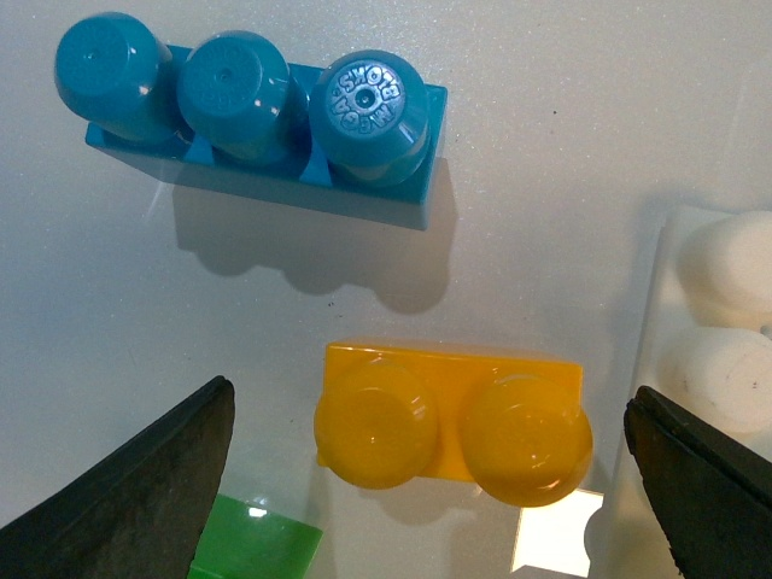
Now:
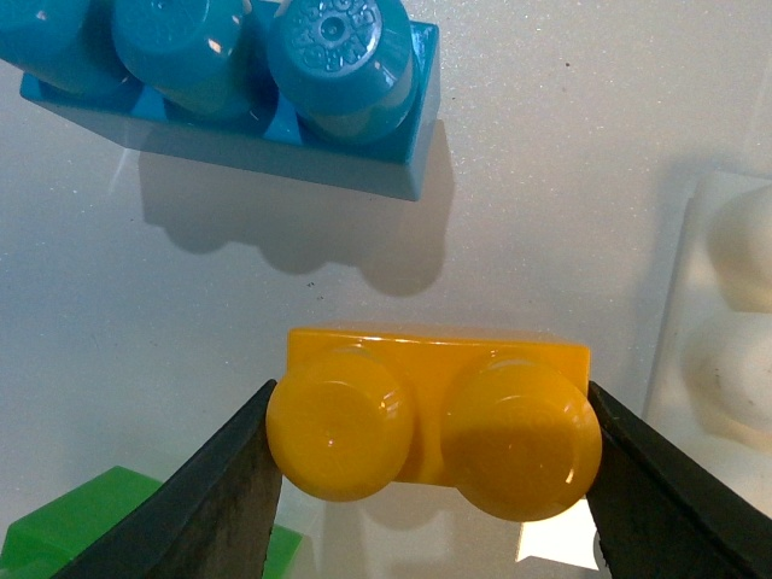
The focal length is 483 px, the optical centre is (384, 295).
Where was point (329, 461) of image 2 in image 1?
[364, 453]
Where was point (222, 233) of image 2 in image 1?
[249, 258]
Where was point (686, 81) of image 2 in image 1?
[657, 127]
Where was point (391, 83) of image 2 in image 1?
[412, 141]
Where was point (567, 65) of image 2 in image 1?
[554, 112]
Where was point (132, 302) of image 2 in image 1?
[165, 320]
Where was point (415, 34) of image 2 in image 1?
[428, 96]
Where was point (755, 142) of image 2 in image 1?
[716, 180]
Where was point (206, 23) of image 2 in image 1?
[259, 92]
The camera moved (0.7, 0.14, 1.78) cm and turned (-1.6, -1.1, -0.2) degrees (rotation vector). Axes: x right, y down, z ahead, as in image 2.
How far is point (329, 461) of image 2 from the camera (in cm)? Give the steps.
Same point in image 1: (364, 453)
Lens distortion: small
Without the rotation = (364, 453) rotated by (1.6, 1.1, 0.2) degrees = (373, 438)
Disparity in x = 373 - 329 = 44 px
Pixels from centre = 373 - 384 = -11 px
Depth = (focal length * move right - pixels from centre * move ahead) / disparity = (483 * 0.7 - (-11) * 1.78) / 44 = (338.1 - (-19.58)) / 44 = 357.68 / 44 = 8.1 cm
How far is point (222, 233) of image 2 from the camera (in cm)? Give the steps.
Same point in image 1: (249, 258)
Lens distortion: small
Without the rotation = (249, 258) rotated by (1.6, 1.1, 0.2) degrees = (259, 244)
Disparity in x = 259 - 222 = 37 px
Pixels from centre = 259 - 384 = -125 px
Depth = (focal length * move right - pixels from centre * move ahead) / disparity = (483 * 0.7 - (-125) * 1.78) / 37 = (338.1 - (-222.5)) / 37 = 560.6 / 37 = 15.2 cm
